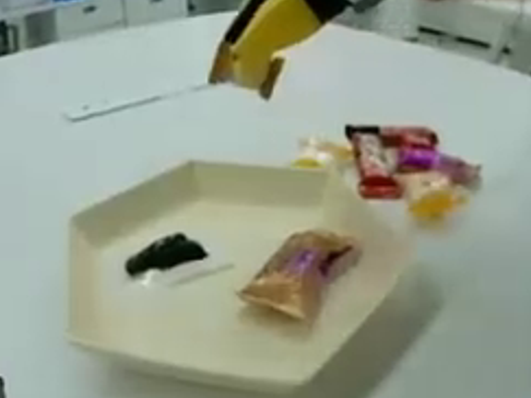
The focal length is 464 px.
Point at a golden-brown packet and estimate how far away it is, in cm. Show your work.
Pixel: (295, 271)
Endpoints: (275, 254), (325, 289)
Span in the image = √((325 - 275)² + (289 - 254)²) = 61 px
Physical span ≈ 3.7 cm
Distance from the camera = focal length · physical span / span in the image = 464 · 3.7 / 61 = 28.1 cm
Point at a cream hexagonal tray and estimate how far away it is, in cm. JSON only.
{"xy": [198, 335], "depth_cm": 24.4}
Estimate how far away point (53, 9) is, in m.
2.155
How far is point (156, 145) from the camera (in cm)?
48.0
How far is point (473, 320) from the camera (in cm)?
25.5
